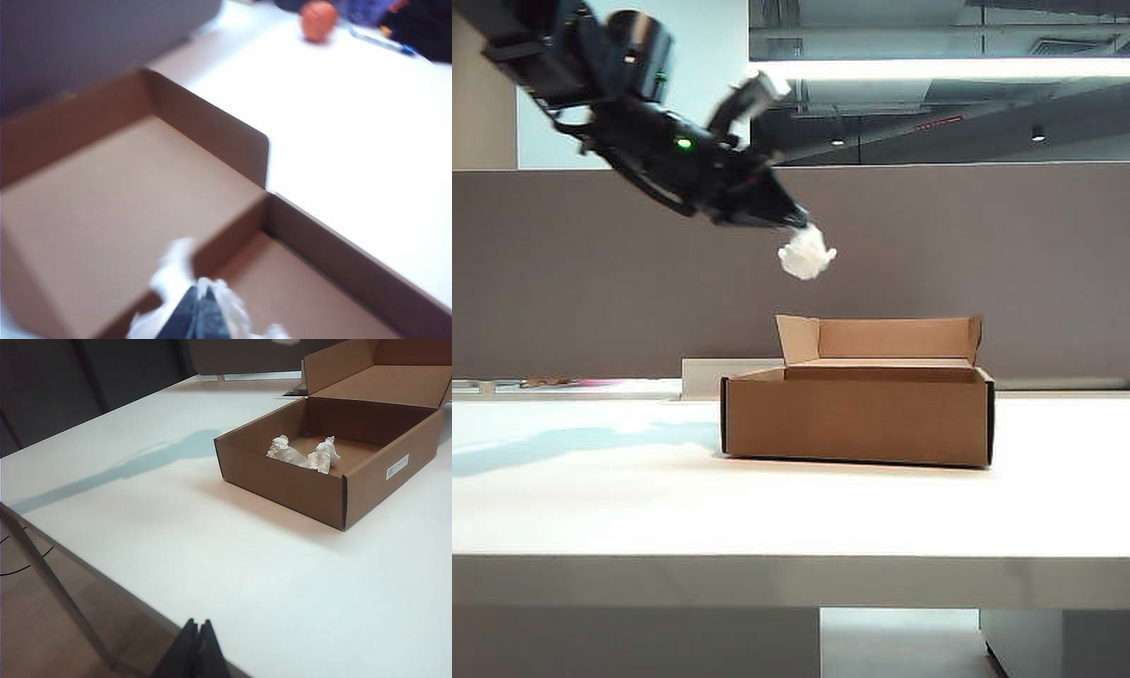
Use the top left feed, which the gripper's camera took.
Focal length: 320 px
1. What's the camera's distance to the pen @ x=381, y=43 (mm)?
696 millimetres
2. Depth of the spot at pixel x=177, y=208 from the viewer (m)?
0.302 metres
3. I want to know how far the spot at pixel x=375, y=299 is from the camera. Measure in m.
0.287 metres
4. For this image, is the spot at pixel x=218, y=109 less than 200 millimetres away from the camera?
nope
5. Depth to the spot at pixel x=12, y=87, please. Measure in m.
0.395 metres
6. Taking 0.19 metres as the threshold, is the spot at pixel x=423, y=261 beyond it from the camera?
yep
